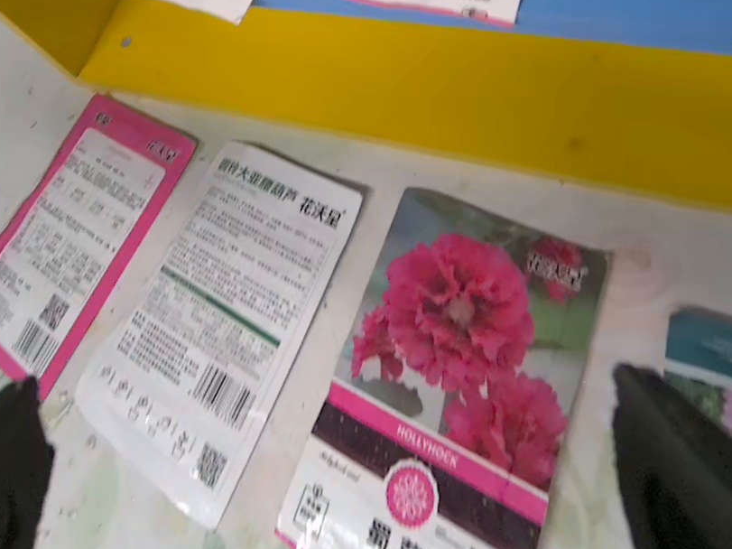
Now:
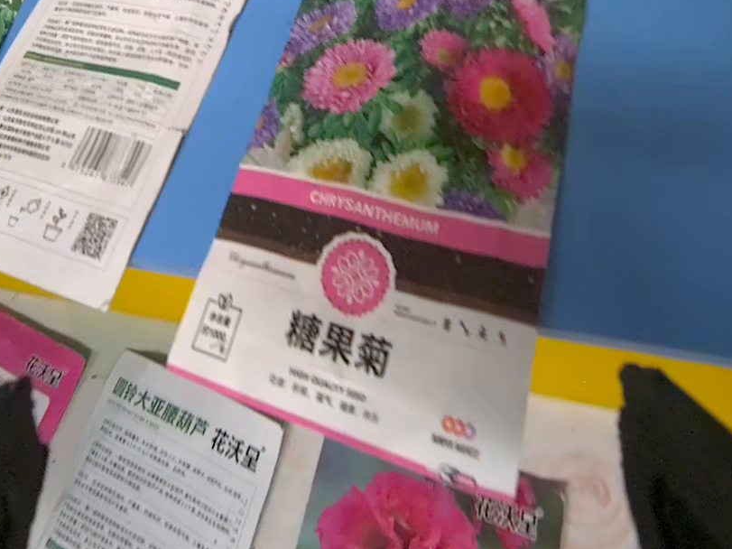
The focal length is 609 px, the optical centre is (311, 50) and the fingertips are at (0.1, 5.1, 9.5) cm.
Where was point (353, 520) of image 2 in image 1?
[418, 266]
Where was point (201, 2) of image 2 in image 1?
out of view
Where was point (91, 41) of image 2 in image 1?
out of view
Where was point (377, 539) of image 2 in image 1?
[438, 280]
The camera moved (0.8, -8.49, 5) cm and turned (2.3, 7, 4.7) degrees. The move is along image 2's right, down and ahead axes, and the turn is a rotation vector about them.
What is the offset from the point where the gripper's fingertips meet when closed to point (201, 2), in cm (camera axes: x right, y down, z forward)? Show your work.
Match in image 1: out of view, so can't triangulate
Estimated depth ≈ 28.3 cm
Right of the camera = (x − centre x) × depth / focal length = (201 − 311) × 28.3 / 609 = -5.1 cm
Down from the camera = (y − centre y) × depth / focal length = (2 − 50) × 28.3 / 609 = -2.2 cm
Offset = (right, down, depth) − fingertips = (-5.1, -2.2, 28.3) − (0.1, 5.1, 9.5) = (-5.2, -7.3, 18.8) cm
Is that point where the fingertips would close? no
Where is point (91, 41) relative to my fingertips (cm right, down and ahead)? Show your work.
Match in image 1: out of view, so can't triangulate
Estimated depth ≈ 29.1 cm
Right of the camera = (x − centre x) × depth / focal length = (91 − 311) × 29.1 / 609 = -10.5 cm
Down from the camera = (y − centre y) × depth / focal length = (41 − 50) × 29.1 / 609 = -0.4 cm
Offset = (right, down, depth) − fingertips = (-10.5, -0.4, 29.1) − (0.1, 5.1, 9.5) = (-10.6, -5.5, 19.6) cm
Is that point where the fingertips would close? no
